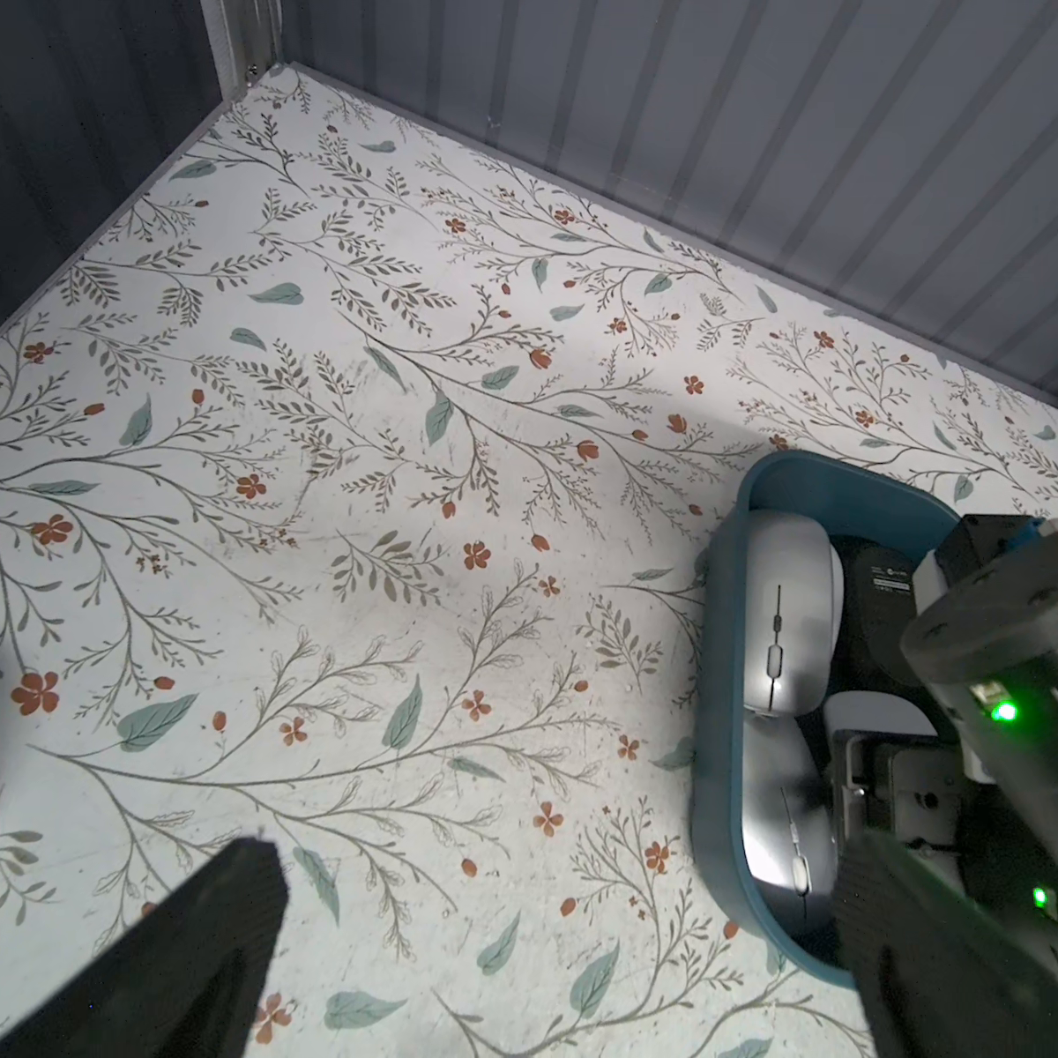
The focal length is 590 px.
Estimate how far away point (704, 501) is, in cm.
39.5
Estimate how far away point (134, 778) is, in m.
0.258
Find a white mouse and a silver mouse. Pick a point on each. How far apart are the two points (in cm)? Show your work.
White mouse: pixel (791, 556), depth ≈ 32.4 cm
Silver mouse: pixel (785, 806), depth ≈ 29.3 cm
Gap across the image ≈ 11.5 cm
Depth gap = 32.4 - 29.3 = 3.1 cm
Straight-line distance = sqrt(gap across the image^2 + depth gap^2) = sqrt(11.5^2 + 3.1^2) = 11.9 cm
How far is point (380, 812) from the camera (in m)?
0.275
